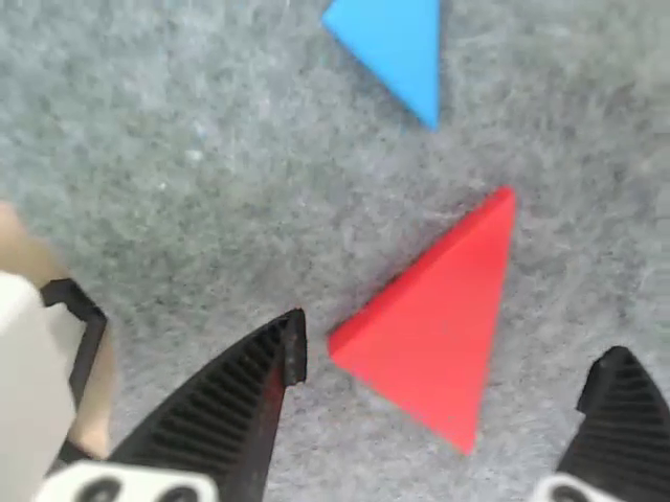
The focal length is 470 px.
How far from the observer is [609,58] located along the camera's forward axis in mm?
121

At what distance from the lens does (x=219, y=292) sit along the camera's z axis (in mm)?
138

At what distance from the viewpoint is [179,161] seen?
0.119 m

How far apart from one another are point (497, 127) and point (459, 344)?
6.7 centimetres

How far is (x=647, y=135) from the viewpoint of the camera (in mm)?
132

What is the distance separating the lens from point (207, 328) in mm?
143

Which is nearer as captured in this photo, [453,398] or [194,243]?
[194,243]

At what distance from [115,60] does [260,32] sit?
0.108 feet

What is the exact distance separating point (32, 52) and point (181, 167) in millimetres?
39

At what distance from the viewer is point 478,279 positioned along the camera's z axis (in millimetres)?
140

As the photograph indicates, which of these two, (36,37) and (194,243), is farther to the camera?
(194,243)

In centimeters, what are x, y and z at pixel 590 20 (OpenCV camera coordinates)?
(6.4, -5.5, 11.6)

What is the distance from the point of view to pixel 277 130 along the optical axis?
119 mm

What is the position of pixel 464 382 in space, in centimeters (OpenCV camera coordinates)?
(4.5, 4.6, 15.9)

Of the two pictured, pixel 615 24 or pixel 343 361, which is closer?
pixel 615 24

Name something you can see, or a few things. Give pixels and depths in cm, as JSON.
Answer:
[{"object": "red triangle", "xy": [434, 325], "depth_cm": 14.6}]

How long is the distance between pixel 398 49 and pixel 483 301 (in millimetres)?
78

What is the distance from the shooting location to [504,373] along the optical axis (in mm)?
167
